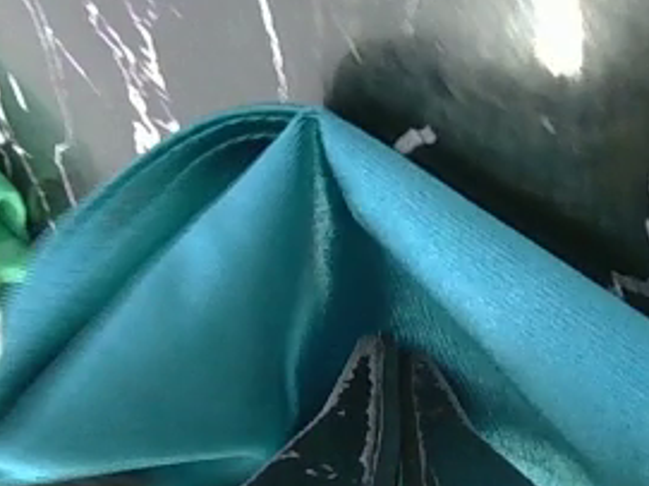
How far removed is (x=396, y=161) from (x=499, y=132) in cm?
1.7

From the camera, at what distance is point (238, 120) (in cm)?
14.1

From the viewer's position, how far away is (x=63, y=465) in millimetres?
125

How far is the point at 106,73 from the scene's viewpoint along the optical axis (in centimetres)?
20.0

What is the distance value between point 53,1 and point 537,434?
0.143 metres

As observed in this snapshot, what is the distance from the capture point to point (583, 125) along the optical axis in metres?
0.101

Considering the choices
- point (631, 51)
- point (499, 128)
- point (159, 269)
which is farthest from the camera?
point (159, 269)

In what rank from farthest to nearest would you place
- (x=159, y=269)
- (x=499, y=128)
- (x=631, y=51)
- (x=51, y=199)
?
(x=51, y=199)
(x=159, y=269)
(x=499, y=128)
(x=631, y=51)

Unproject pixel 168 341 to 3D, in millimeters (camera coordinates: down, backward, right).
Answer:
(13, -131, -21)

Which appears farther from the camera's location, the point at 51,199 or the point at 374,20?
the point at 51,199

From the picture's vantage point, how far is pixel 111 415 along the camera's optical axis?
5.07 inches

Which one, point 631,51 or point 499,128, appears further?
point 499,128

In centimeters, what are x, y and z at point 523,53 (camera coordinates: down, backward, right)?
(-2.1, -10.3, 2.2)

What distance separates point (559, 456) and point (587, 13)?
5.4cm

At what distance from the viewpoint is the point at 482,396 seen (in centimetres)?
12.4

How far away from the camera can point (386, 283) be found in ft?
0.445

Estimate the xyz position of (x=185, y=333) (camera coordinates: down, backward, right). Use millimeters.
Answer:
(13, -132, -19)

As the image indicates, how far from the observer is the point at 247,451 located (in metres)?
0.137

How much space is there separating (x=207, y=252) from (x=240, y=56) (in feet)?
0.123

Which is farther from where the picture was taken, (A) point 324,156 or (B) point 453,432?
(A) point 324,156

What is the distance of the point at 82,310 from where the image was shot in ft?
0.450

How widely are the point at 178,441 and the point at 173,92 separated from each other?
0.240 ft
